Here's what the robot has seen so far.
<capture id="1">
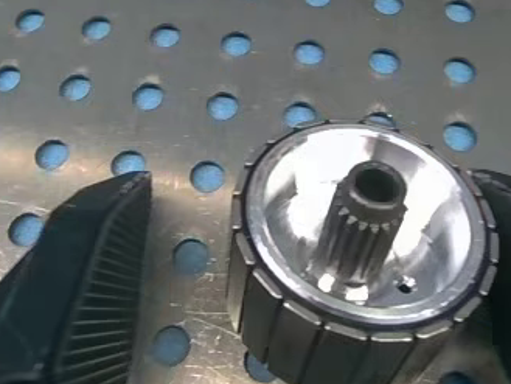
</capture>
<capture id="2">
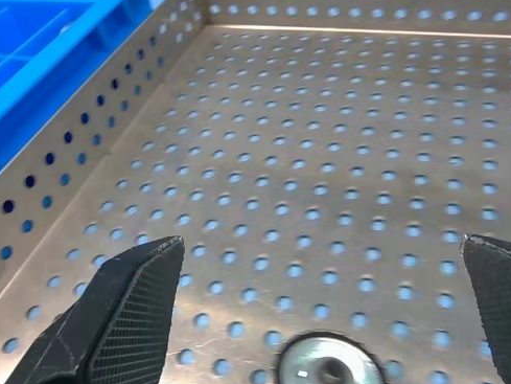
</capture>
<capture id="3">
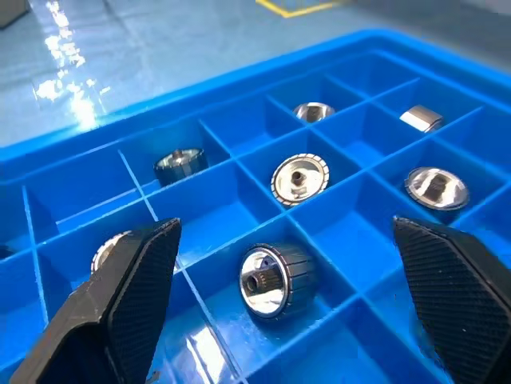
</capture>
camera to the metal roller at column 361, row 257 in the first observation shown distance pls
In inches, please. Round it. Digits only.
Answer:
3
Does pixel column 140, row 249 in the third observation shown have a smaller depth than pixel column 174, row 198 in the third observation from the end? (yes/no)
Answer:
Yes.
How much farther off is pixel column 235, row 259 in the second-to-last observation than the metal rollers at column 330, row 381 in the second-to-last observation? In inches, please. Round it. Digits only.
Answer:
2
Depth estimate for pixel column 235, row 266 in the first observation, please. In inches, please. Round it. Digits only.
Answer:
4
